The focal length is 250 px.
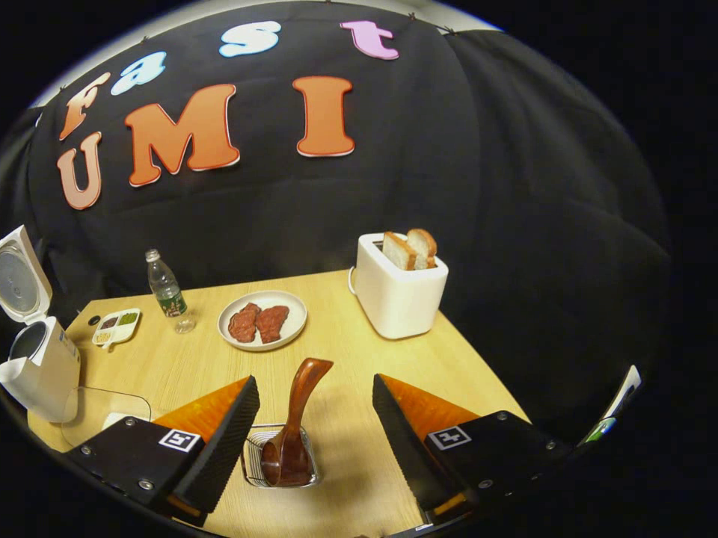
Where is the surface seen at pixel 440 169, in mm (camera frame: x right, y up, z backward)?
(297, 387, -744)

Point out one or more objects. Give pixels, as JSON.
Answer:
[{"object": "chopstick holder", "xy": [252, 467]}, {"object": "wooden spoon", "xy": [295, 418]}, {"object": "clear box", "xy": [96, 407]}]

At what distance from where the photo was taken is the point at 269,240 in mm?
699

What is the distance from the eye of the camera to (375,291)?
0.475 meters

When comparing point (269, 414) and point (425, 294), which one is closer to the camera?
point (269, 414)

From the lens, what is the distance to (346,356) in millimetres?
428

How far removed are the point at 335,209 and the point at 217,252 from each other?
404 mm

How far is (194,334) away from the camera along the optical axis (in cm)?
44.8

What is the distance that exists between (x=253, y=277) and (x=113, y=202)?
60.4cm

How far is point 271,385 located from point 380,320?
9.69 inches

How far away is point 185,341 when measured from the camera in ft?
1.375

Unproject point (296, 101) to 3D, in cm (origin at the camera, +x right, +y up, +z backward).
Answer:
(-14.3, 53.6, -50.6)

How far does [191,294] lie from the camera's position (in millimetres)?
613

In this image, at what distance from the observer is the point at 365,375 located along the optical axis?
0.385 m

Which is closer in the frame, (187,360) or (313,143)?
(187,360)

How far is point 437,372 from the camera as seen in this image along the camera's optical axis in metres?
0.389

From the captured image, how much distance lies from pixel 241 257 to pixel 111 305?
57.8cm
